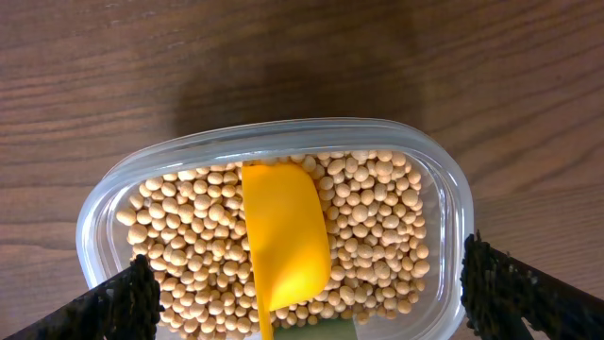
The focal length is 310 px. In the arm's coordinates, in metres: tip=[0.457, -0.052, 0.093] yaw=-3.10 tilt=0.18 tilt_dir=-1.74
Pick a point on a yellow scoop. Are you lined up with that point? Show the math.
Yellow scoop: at (284, 215)
Going straight down, the gripper lands at: (296, 233)
Gap right in the image ≈ -0.005 m
Gap up in the image ≈ 0.007 m
Image right, in the arm's axes = (cos(yaw), sin(yaw)) = (cos(-3.10), sin(-3.10)) = (-0.999, -0.042)
Image up, in the arm's axes = (-sin(yaw), cos(yaw)) = (0.042, -0.999)
Move = gap right × image right + gap up × image up = -0.005 × (-0.999, -0.042) + 0.007 × (0.042, -0.999) = (0.005, -0.007) m
Target = tip + move = (0.457, -0.052) + (0.005, -0.007) = (0.462, -0.059) m
Length of the move = √(0.005² + (-0.007)²) = 0.009 m
Lined up (within 0.02 m)? 0.009 < 0.02, so yes
